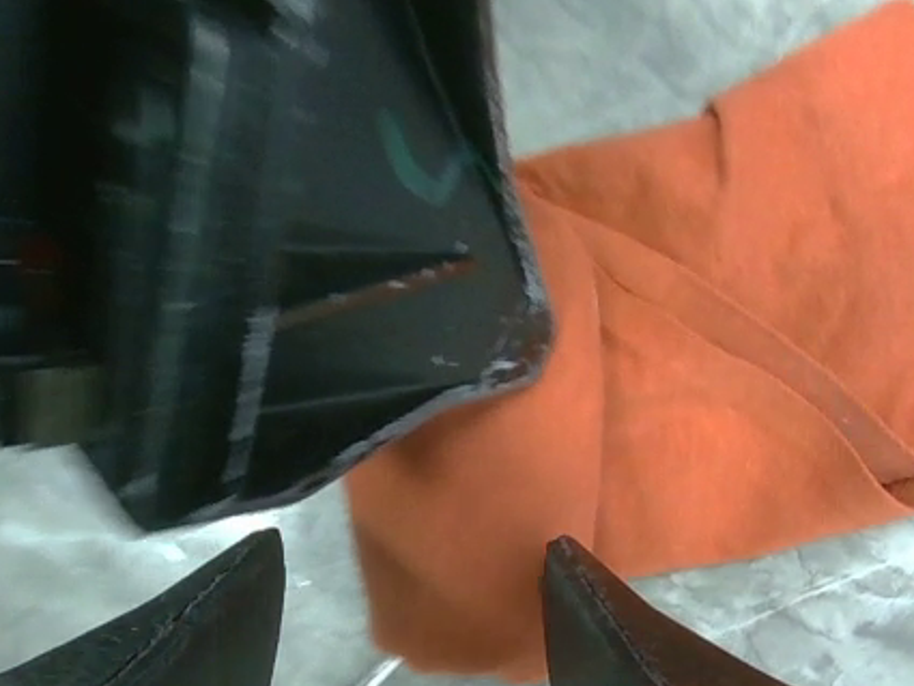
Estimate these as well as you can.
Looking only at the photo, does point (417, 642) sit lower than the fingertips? Yes.
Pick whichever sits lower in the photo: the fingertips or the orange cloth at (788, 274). The fingertips are lower in the photo.
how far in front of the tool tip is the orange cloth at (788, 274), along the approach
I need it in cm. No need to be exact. Roughly 6 centimetres ahead of the tips.
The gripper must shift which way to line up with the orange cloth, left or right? I'm going with right.
